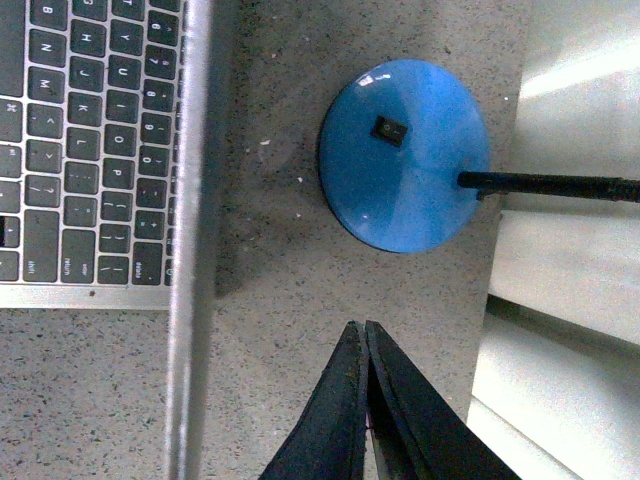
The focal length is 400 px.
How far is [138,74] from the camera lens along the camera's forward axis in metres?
0.228

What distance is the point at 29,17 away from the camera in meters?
0.208

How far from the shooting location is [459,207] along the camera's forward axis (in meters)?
0.301

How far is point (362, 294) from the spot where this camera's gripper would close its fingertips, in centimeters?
20.7

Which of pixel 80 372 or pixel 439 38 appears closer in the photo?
pixel 80 372

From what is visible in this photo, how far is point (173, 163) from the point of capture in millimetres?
240

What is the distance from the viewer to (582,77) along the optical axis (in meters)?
0.273

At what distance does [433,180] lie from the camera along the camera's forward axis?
284mm

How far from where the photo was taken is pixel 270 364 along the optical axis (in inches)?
11.32

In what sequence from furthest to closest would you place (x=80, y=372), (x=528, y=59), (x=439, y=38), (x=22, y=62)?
(x=528, y=59) → (x=439, y=38) → (x=80, y=372) → (x=22, y=62)

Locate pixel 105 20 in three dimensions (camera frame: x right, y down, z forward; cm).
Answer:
(-12.0, -12.5, 21.9)

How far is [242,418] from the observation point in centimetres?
28.6

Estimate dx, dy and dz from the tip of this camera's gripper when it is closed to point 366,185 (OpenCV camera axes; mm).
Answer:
(24, -63, 174)

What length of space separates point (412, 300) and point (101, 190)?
9.23 inches

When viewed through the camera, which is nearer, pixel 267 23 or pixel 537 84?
pixel 267 23

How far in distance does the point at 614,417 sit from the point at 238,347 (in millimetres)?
242

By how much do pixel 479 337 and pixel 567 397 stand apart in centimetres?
8.9

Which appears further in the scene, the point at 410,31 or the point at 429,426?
the point at 410,31

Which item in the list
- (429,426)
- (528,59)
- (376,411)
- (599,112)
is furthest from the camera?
(528,59)

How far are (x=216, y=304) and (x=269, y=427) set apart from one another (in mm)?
104

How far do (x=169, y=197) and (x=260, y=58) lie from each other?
107mm

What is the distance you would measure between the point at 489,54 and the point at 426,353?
24.9cm

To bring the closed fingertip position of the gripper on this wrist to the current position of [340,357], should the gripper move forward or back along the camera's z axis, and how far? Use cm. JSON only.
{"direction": "back", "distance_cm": 1.8}

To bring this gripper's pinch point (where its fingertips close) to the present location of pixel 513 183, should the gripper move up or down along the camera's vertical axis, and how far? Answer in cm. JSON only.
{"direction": "up", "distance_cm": 5.9}

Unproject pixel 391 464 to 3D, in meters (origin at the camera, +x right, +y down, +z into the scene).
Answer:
(0.014, 0.043, 0.077)

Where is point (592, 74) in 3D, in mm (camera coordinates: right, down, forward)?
(183, -115, 265)

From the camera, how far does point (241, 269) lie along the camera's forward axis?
27.1 centimetres
